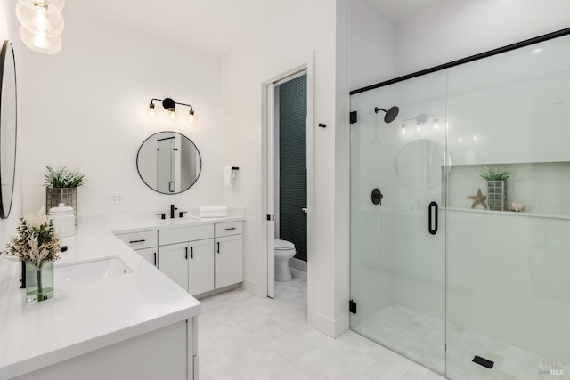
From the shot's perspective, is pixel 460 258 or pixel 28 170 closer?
pixel 460 258

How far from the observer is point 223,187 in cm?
366

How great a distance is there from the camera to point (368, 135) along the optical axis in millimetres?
2398

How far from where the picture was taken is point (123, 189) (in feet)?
9.71

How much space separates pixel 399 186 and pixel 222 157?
2.24 metres

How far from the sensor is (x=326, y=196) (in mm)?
2355

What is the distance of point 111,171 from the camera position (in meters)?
2.89

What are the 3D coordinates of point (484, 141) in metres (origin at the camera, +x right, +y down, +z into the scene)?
(1.37, -0.34, 1.94)

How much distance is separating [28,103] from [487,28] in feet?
13.0

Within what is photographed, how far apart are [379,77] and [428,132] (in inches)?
37.0

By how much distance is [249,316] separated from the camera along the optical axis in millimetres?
2645

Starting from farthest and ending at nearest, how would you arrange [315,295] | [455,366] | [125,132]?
1. [125,132]
2. [315,295]
3. [455,366]

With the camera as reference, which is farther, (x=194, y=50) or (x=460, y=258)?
(x=194, y=50)

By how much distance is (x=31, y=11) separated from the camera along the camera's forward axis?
1253mm

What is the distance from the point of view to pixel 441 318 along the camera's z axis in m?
2.04

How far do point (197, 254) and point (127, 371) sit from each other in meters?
2.11

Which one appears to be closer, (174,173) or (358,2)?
(358,2)

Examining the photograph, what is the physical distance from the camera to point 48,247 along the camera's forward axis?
105cm

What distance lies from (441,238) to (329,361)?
3.96 feet

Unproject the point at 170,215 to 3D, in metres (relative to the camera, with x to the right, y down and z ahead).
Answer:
(-1.31, 0.30, 3.23)

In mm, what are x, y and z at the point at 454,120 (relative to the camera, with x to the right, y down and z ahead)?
(1205, -493, 2002)

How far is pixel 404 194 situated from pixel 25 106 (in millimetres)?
3292

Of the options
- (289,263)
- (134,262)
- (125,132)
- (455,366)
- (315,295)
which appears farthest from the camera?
(289,263)
